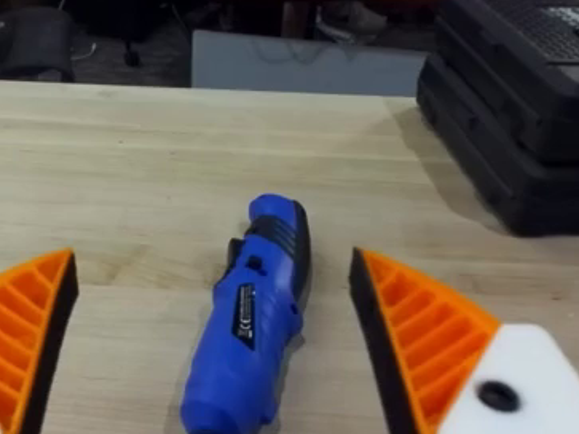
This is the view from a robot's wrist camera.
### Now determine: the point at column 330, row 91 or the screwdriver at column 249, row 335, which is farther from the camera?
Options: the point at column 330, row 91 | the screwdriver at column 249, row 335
the point at column 330, row 91

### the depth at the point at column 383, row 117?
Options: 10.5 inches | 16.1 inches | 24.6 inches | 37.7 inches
24.6 inches

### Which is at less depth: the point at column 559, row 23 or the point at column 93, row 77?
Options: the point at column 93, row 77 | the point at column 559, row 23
the point at column 559, row 23

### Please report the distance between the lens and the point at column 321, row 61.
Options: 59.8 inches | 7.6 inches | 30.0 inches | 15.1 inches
59.8 inches

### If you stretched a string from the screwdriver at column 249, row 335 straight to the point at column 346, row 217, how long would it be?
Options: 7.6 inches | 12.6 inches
7.6 inches

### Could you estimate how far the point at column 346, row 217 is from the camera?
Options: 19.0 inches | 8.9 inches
19.0 inches

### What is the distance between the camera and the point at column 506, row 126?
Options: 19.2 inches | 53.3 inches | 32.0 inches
19.2 inches

